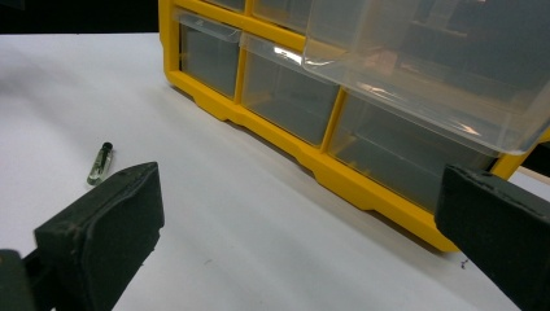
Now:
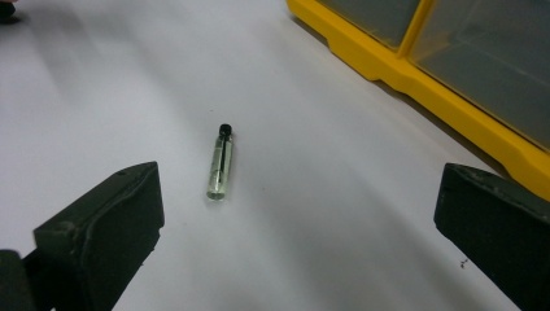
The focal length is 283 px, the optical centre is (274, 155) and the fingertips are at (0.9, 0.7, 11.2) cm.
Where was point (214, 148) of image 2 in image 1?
[97, 156]
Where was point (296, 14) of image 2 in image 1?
[173, 84]
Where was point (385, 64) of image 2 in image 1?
[228, 108]
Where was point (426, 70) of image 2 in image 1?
[253, 110]
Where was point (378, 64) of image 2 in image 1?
[224, 109]
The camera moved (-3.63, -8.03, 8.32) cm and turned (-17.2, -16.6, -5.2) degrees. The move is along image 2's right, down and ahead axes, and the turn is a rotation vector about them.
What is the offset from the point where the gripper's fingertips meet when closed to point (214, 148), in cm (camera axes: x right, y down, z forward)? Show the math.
In image 1: (97, 156)
Lens distortion: small
Without the rotation = (97, 156) rotated by (17.2, 16.6, 5.2) degrees = (195, 62)
Shift in y = 62 - 148 = -86 px
Pixels from centre = 62 - 155 = -93 px
Depth = (focal length * move down - pixels from centre * move ahead) / shift = (283 * (-8.03) - (-93) * 8.32) / (-86) = (-2272.49 - (-773.76)) / (-86) = -1498.73 / (-86) = 17.4 cm
Right of the camera = (x - centre x) * depth / focal length = (214 - 274) * 17.4 / 283 = -3.7 cm
Down from the camera = (y - centre y) * depth / focal length = (148 - 155) * 17.4 / 283 = -0.4 cm
From the fingertips = (right, down, depth) - fingertips = (-3.7, -0.4, 17.4) - (0.9, 0.7, 11.2) = (-4.6, -1.1, 6.2) cm
Between the fingers? no
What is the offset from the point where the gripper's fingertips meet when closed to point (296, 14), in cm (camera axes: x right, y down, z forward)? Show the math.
In image 1: (173, 84)
Lens distortion: small
Without the rotation = (173, 84) rotated by (17.2, 16.6, 5.2) degrees = (263, -16)
Shift in x = 263 - 296 = -33 px
Pixels from centre = 263 - 274 = -11 px
Depth = (focal length * move right - pixels from centre * move ahead) / shift = (283 * (-3.63) - (-11) * 8.32) / (-33) = (-1027.29 - (-91.52)) / (-33) = -935.77 / (-33) = 28.4 cm
Right of the camera = (x - centre x) * depth / focal length = (296 - 274) * 28.4 / 283 = 2.2 cm
Down from the camera = (y - centre y) * depth / focal length = (14 - 155) * 28.4 / 283 = -14.1 cm
From the fingertips = (right, down, depth) - fingertips = (2.2, -14.1, 28.4) - (0.9, 0.7, 11.2) = (1.3, -14.8, 17.2) cm
Between the fingers? no
